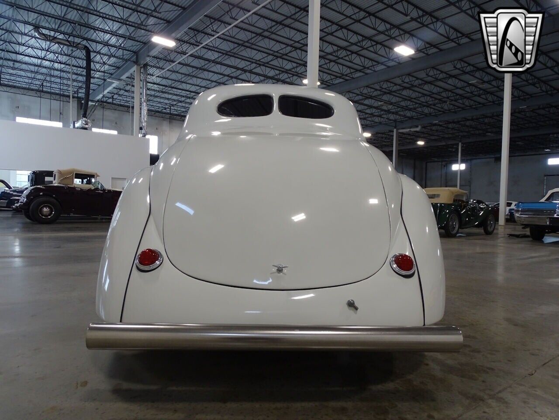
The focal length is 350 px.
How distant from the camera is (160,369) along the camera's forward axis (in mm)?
1689

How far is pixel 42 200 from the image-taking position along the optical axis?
391 inches

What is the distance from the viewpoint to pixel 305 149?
6.02ft

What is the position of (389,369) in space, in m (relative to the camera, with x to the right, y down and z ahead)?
(0.54, 0.79, 1.74)

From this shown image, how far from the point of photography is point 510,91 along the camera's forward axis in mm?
13555

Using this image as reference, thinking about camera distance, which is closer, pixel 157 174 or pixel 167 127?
pixel 157 174

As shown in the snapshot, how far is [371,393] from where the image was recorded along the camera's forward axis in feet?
5.00

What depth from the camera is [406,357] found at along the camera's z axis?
1.90 meters

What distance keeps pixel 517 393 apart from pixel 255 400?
3.76 feet

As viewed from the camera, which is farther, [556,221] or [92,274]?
[556,221]

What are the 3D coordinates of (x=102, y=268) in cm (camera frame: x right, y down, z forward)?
(-77, 26, 154)

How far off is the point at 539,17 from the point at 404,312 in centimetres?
1064

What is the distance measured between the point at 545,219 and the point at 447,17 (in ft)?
29.2

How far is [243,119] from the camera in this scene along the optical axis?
8.29ft

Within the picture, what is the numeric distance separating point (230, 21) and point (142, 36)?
4141 mm

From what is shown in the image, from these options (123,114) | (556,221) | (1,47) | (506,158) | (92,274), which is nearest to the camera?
(92,274)

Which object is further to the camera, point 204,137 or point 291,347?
point 204,137

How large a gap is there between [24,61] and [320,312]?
23.3 meters

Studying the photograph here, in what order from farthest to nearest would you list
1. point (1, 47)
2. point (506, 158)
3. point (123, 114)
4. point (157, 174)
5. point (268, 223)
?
1. point (123, 114)
2. point (1, 47)
3. point (506, 158)
4. point (157, 174)
5. point (268, 223)

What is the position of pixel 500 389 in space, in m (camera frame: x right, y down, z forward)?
(0.99, 0.80, 1.58)

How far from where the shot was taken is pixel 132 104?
87.2ft

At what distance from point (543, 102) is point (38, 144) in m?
26.8

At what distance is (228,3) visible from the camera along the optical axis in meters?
12.7
